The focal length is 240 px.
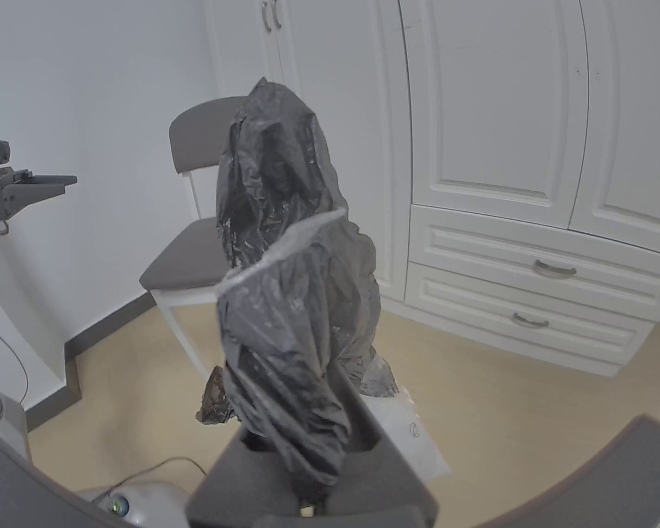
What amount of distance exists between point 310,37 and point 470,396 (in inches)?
43.71

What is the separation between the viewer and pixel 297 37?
0.516 metres

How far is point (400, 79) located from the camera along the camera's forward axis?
1.534 ft

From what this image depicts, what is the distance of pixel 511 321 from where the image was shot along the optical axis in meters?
0.632

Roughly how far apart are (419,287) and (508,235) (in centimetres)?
32.0

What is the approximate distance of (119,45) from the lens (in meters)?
0.519

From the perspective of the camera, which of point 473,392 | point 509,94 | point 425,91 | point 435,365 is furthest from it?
point 435,365

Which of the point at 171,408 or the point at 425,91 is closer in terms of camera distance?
the point at 425,91

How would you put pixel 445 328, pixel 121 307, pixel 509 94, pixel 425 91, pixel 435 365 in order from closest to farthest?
pixel 509 94
pixel 425 91
pixel 435 365
pixel 445 328
pixel 121 307

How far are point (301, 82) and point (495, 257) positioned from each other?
73.5cm

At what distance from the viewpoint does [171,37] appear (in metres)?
0.671

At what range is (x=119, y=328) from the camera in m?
0.898

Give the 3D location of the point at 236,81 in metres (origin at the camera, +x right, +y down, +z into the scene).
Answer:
(-0.351, -0.694, 0.723)

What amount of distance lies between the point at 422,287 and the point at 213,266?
62.0 centimetres

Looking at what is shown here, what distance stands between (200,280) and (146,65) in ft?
3.444

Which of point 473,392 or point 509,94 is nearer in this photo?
point 509,94

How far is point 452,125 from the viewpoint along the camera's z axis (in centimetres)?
47.2

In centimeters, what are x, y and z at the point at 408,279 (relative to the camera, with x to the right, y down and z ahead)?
(25.7, 5.2, 77.8)

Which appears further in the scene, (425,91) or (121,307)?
(121,307)

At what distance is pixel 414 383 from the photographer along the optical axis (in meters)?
0.674

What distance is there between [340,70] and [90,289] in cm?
128.1

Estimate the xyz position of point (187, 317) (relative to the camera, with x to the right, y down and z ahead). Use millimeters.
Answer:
(-631, 257, 974)

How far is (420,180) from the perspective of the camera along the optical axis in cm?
58.8
